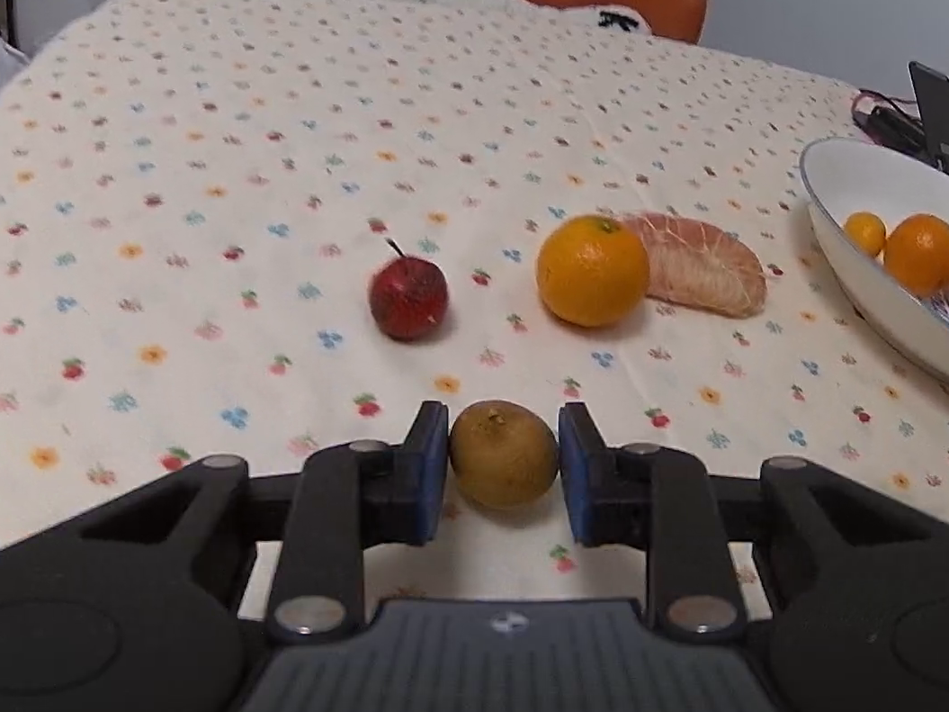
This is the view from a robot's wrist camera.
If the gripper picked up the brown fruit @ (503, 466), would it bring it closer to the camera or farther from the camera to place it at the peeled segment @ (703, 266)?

Farther.

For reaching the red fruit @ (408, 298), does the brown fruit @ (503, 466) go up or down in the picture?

Up.

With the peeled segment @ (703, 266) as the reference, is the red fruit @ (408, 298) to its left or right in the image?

Left.

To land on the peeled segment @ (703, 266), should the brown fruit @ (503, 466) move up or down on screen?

Up.

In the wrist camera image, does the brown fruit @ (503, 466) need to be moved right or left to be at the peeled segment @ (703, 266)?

Right.

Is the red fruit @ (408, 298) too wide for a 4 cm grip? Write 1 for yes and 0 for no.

0

